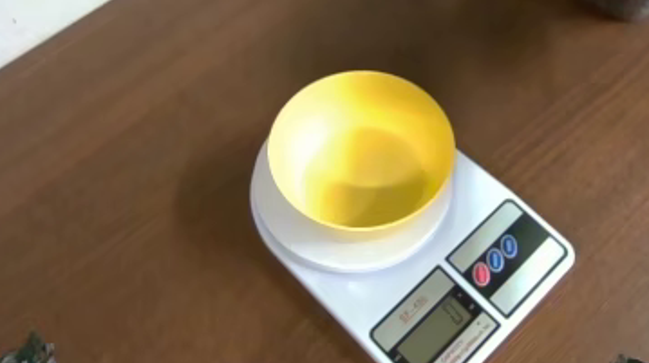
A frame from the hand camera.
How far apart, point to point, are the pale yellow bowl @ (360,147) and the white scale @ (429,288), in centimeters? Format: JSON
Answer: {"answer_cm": 11.1}
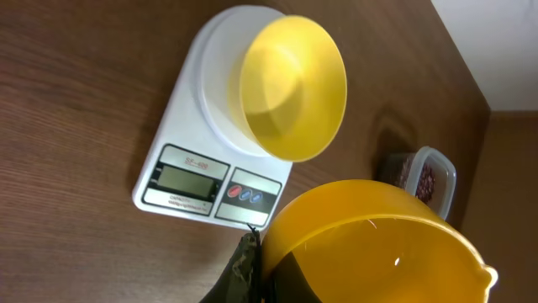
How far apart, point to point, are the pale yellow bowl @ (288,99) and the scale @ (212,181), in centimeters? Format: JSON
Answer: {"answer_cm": 11.2}
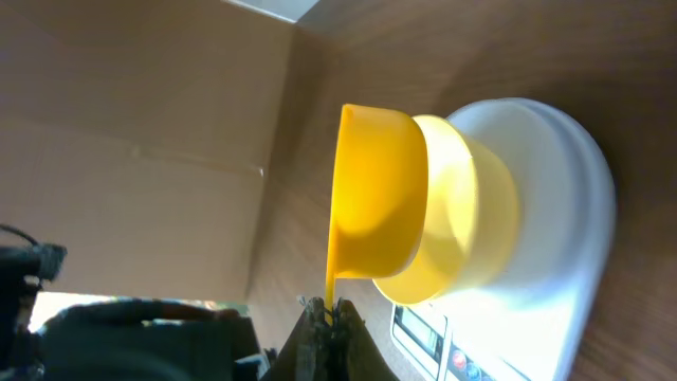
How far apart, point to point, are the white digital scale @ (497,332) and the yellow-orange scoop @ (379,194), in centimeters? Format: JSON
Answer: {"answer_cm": 16.9}
